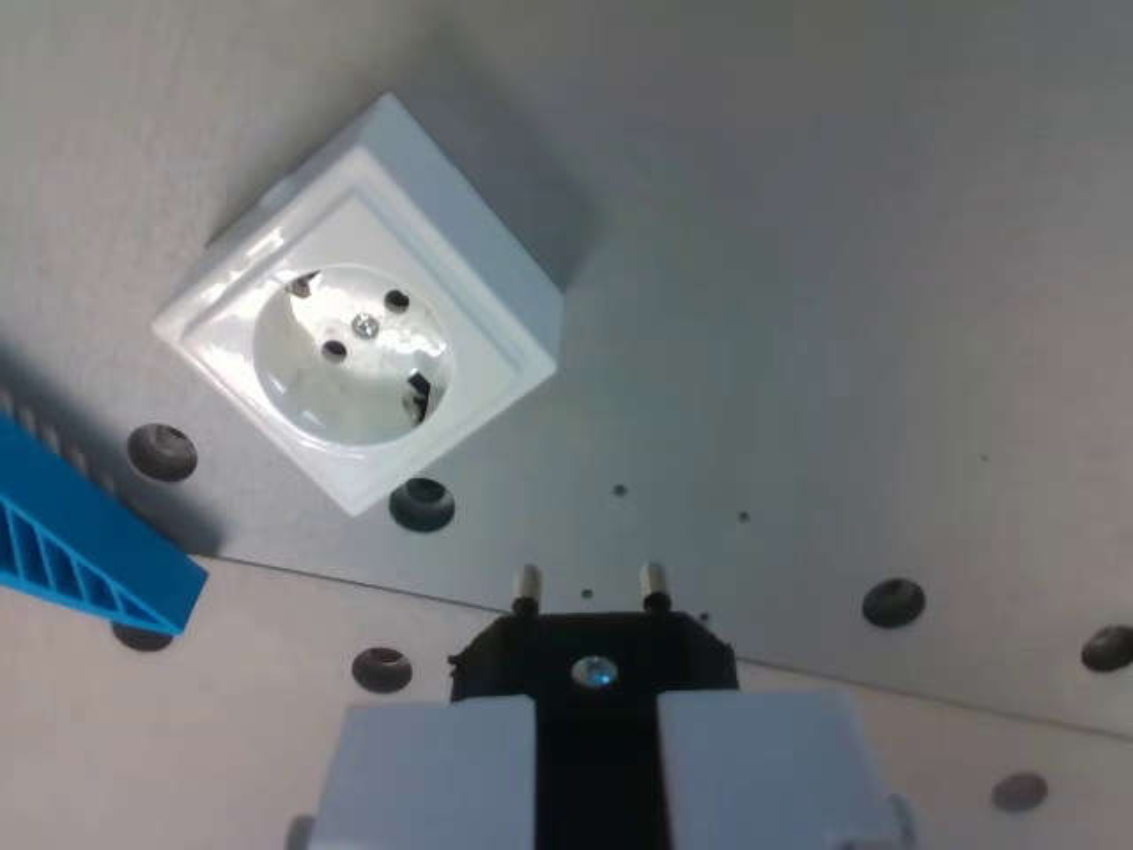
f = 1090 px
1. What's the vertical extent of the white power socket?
I'd say 5.0cm.
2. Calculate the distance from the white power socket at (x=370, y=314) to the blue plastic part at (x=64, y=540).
Around 9.8cm.
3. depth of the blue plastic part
Depth: 26.4cm.
